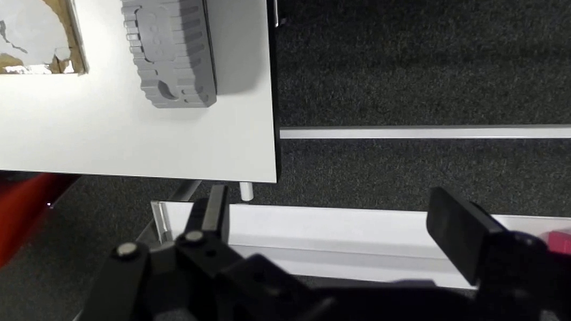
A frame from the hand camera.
Let me know the depth of the white table located at column 81, row 123.
A: 684 mm
B: 408 mm
C: 1145 mm
D: 1919 mm
Answer: B
Which is nearer to the camera, would you say: the grey ridged eraser-like block located at column 166, row 38 or the white tray located at column 338, row 231?
A: the grey ridged eraser-like block
B: the white tray
Answer: A
Please report the distance between the lens and the spot at column 74, row 297.
A: 422 mm
B: 857 mm
C: 207 mm
D: 1743 mm
Answer: D
Is the spot at column 42, row 187 or the spot at column 54, row 161 the nearer one?
A: the spot at column 42, row 187
B: the spot at column 54, row 161
Answer: B
How far does the grey ridged eraser-like block located at column 166, row 38 sit from the white tray located at column 338, row 231?
A: 736 mm
B: 342 mm
Answer: B
Depth to the spot at column 192, row 235, please.
A: 114 mm
B: 64 mm
Answer: A
What is the distance between the camera and the spot at column 348, row 2?
A: 1014 mm
B: 572 mm
Answer: A
I want to know how far the spot at column 139, row 262 is from the camera.
A: 55 mm
B: 101 mm
C: 30 mm
Answer: B
